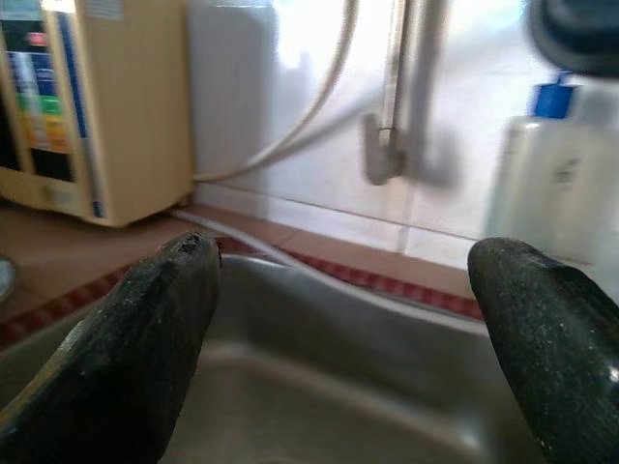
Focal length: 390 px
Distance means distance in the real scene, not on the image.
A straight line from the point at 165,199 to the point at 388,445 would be 392 mm long.
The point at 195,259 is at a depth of 85 mm.
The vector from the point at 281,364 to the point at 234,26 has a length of 425 mm.
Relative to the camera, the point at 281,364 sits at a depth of 476 mm.
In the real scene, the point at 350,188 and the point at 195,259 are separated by 402 mm, point to point.
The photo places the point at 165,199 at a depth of 503 mm.
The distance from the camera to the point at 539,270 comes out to 77 mm.
